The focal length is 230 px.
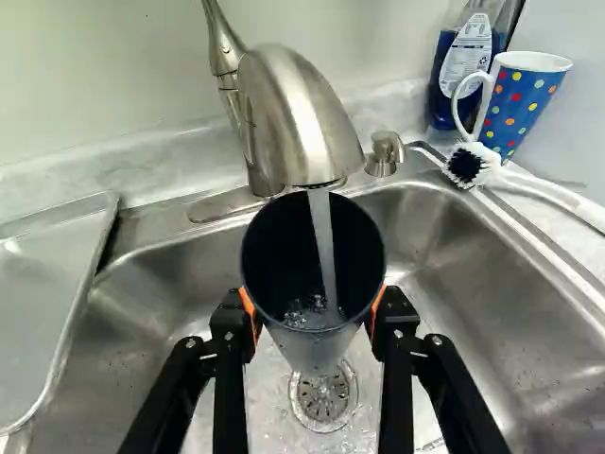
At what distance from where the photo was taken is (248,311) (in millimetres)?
134

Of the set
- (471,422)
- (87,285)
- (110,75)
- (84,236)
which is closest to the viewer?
(471,422)

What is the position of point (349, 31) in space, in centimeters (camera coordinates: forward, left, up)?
(33.1, -5.7, 30.4)

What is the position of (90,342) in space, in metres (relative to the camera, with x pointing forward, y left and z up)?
(0.253, 0.253, -0.122)

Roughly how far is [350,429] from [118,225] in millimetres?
478

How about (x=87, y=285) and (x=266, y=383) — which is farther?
(x=266, y=383)

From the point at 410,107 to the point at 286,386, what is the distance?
21.22 inches

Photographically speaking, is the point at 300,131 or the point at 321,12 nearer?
the point at 300,131

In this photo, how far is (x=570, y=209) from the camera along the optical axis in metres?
0.29

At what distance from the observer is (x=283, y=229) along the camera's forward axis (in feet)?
0.47

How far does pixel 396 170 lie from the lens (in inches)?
15.33

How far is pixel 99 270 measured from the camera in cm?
29.5

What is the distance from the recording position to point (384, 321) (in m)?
0.13

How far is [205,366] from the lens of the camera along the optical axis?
11.4 centimetres

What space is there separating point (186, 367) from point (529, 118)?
46.7 cm

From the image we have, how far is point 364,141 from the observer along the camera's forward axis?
43.5 centimetres

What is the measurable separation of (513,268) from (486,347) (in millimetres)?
145

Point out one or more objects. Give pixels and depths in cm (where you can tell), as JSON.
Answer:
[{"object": "faucet", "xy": [298, 114], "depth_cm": 10.7}, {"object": "drain", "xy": [323, 401], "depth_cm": 36.3}, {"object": "cup", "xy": [310, 349]}]
